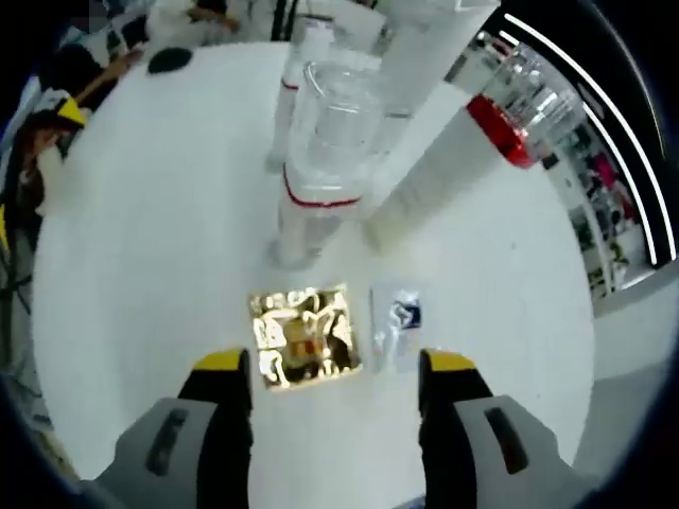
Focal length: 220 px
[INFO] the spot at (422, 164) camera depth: 113 mm.
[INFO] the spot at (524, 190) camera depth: 354 mm.
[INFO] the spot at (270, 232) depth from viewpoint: 168 mm.
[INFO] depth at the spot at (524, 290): 238 mm.
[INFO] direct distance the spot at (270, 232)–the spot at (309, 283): 50 mm.
